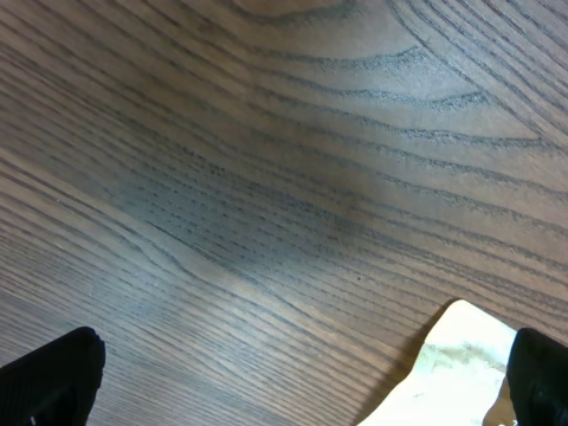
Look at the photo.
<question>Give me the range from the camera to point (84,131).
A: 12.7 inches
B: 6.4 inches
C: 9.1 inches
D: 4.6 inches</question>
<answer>B</answer>
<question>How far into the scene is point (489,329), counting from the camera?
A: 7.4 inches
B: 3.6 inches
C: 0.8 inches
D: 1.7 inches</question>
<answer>A</answer>
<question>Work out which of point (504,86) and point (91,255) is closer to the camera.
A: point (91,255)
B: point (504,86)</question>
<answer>B</answer>
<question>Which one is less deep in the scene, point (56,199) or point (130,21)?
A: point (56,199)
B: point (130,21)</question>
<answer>B</answer>
